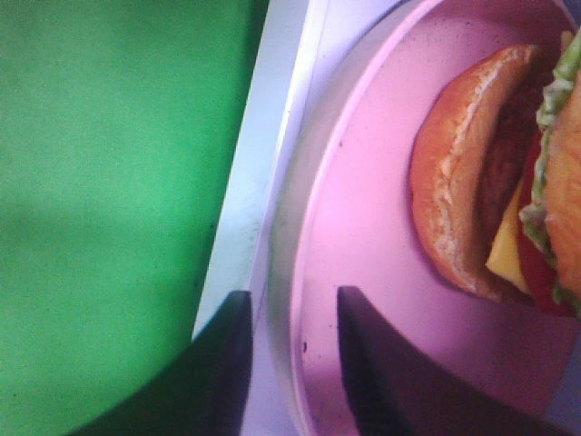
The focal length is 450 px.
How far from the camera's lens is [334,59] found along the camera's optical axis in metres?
0.15

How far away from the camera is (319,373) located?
0.531ft

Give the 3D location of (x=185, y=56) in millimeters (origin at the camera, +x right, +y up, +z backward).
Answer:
(-41, 55, -176)

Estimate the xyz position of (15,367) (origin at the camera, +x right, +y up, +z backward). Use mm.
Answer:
(-91, -55, -152)

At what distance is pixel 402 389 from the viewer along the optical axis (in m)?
0.07

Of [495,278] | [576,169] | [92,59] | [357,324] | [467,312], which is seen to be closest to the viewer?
[357,324]

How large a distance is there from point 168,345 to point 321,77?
0.12 metres

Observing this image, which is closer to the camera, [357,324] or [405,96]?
[357,324]

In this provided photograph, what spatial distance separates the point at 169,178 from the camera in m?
0.18

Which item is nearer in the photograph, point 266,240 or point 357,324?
point 357,324

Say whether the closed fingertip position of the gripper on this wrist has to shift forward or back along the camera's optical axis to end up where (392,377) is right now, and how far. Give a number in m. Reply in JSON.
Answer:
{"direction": "back", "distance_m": 0.037}

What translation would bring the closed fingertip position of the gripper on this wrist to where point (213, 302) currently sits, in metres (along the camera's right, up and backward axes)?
(-0.033, 0.002, -0.050)

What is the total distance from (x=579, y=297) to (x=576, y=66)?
0.237 ft

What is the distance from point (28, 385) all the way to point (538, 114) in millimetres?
191

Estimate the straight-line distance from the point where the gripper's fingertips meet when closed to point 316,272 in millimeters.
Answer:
51

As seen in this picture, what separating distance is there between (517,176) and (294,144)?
0.08 m

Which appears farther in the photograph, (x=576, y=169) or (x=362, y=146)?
(x=362, y=146)

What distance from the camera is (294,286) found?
11.9cm

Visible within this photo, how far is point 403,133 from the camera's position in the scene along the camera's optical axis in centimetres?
18.2

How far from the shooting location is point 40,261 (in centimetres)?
15.3

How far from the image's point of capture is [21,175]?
0.484ft

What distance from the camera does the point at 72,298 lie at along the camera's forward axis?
0.16 m

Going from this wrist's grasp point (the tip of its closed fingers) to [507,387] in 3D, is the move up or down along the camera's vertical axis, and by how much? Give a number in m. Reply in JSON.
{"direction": "down", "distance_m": 0.053}

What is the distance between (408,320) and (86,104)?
0.15 meters

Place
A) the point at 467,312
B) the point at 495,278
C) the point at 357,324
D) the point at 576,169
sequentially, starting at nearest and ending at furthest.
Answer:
the point at 357,324 < the point at 576,169 < the point at 495,278 < the point at 467,312

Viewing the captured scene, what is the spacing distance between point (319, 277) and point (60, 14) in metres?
0.12

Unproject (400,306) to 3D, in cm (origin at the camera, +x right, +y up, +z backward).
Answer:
(4.7, -4.6, -19.6)
